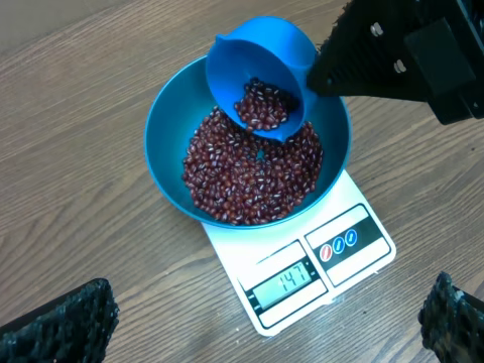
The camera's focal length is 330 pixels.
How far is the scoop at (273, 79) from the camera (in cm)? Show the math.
True span ≈ 8.1 cm
Edges: (212, 46), (315, 101)
Apparent span = √((315 - 212)² + (101 - 46)²) = 117 px
Depth = focal length · true span / apparent span = 330 · 8.1 / 117 = 22.8 cm
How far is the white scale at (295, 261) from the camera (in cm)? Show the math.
True span ≈ 15.2 cm
Edges: (232, 283), (370, 207)
Apparent span = √((370 - 232)² + (283 - 207)²) = 158 px
Depth = focal length · true span / apparent span = 330 · 15.2 / 158 = 31.7 cm
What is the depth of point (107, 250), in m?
0.333
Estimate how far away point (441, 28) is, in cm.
10.9
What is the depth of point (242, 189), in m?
0.297
